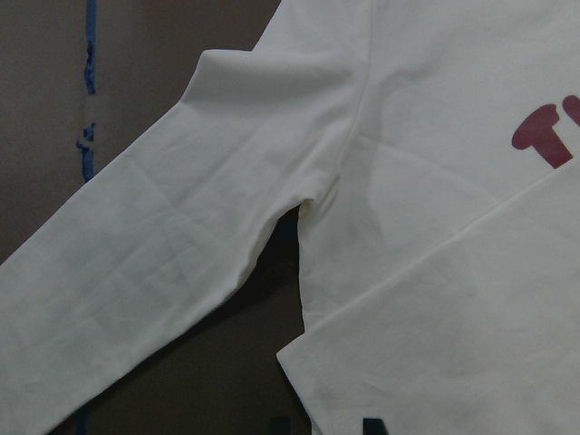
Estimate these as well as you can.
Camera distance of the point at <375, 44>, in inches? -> Roughly 11.1 in.
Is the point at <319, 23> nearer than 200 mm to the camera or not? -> No.
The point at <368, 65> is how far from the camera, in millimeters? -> Roughly 280 mm.
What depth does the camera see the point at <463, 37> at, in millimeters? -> Roughly 266 mm.
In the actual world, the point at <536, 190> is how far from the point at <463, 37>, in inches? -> Roughly 4.3 in.
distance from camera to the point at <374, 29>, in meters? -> Roughly 0.286 m.
